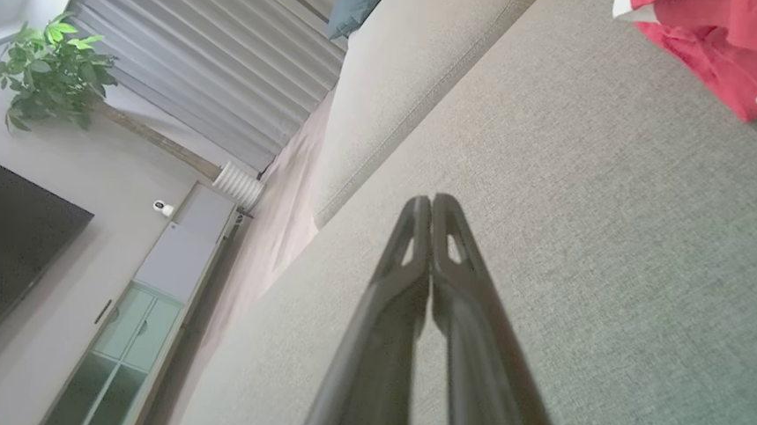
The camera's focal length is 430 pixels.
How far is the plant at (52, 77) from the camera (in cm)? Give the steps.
True span ~ 76.6 cm
Edge pixels: (20, 128), (81, 35)
Span in pixels = sqrt((81 - 20)**2 + (128 - 35)**2) = 111 px
Depth = focal length * true span / span in pixels = 430 * 76.6 / 111 = 296.7 cm
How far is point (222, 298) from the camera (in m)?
2.578
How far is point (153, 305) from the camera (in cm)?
231.1
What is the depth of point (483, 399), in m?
0.058
